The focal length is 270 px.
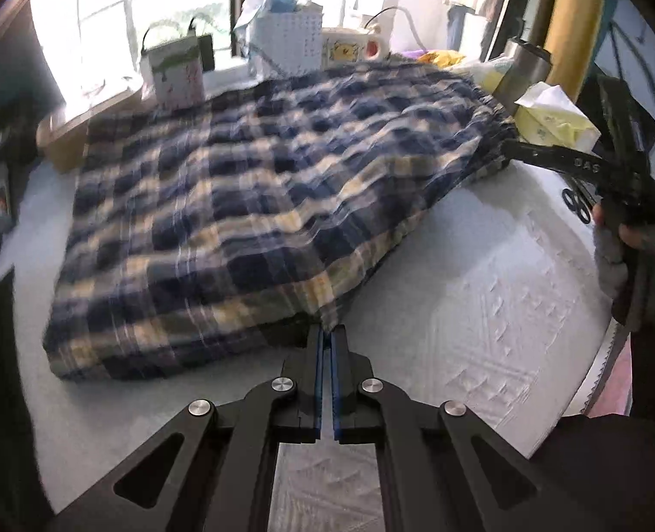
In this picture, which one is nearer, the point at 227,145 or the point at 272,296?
the point at 272,296

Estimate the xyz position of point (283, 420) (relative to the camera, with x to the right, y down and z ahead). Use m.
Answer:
(-0.012, 0.043, 0.064)

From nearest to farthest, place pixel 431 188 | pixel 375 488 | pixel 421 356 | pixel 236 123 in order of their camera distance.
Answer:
pixel 375 488 < pixel 421 356 < pixel 431 188 < pixel 236 123

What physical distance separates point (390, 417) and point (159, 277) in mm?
118

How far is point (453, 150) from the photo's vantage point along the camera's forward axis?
0.172m

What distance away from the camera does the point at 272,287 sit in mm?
117

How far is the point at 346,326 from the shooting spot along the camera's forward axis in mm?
134

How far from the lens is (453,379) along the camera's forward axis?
0.121 metres

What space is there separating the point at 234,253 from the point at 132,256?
2.85 inches

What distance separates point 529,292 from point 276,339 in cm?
18.0

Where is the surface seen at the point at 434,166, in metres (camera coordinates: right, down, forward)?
(0.073, -0.067, 0.161)

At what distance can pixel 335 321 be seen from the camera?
12.0 cm

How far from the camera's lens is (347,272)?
0.123 meters

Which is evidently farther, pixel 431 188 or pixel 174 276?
pixel 431 188

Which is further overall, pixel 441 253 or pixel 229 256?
pixel 441 253

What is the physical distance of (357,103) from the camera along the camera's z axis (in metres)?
0.220

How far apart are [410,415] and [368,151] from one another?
157 mm

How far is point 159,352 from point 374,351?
0.106 metres

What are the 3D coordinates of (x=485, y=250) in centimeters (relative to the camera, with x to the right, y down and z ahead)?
(11.8, -1.2, 17.2)

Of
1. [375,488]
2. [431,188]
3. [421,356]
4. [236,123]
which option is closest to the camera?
[375,488]

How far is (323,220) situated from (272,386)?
86 millimetres

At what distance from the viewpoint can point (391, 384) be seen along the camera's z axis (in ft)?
0.247

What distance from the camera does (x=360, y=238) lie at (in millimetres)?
128
